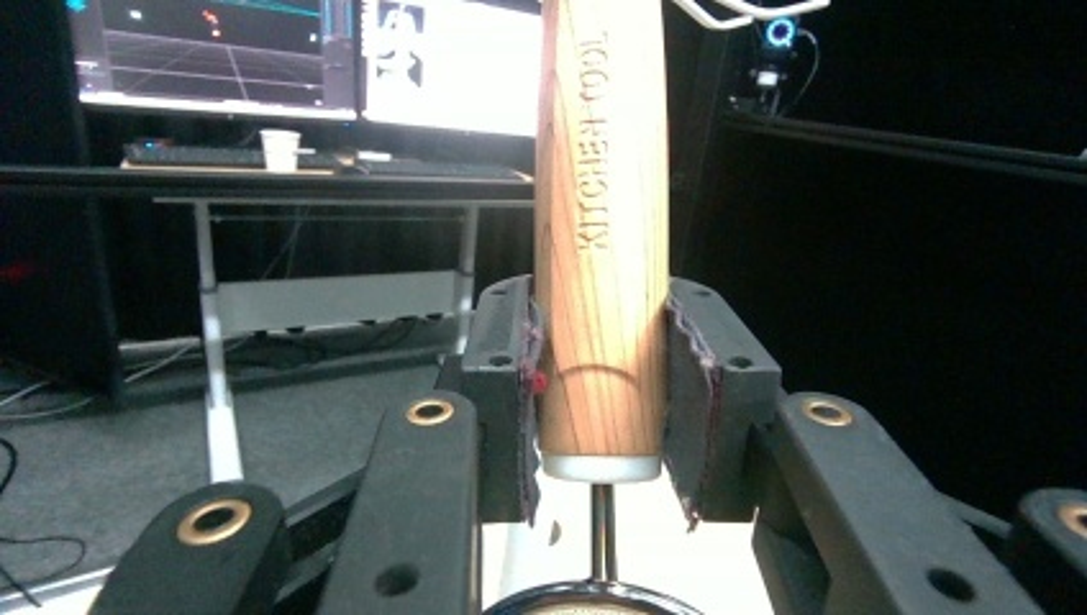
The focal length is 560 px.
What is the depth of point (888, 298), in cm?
118.9
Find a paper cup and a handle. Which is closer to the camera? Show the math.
Paper cup: pixel (278, 147), depth ≈ 112.8 cm
Handle: pixel (603, 231), depth ≈ 9.6 cm
Comparison: 9.6 < 112.8
Closer: handle
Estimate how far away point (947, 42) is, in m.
1.085
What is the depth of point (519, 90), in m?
1.540
